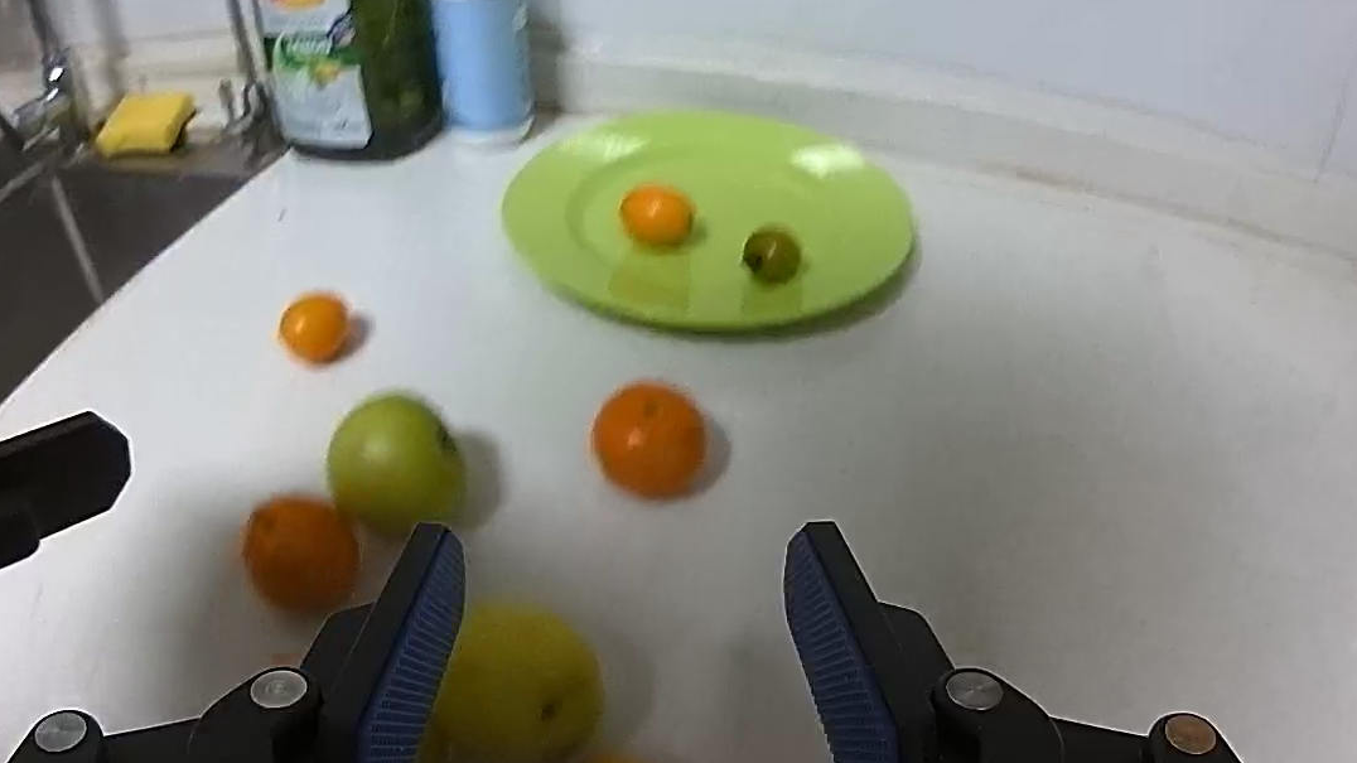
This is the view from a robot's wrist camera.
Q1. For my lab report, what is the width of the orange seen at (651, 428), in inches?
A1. Roughly 1.6 inches

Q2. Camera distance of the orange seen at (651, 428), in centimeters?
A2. Roughly 26.8 centimeters

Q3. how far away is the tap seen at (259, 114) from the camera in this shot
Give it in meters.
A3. Roughly 0.541 meters

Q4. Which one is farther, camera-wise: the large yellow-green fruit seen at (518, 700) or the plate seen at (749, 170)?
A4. The plate

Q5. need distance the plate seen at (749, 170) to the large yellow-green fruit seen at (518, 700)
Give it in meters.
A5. Roughly 0.361 meters

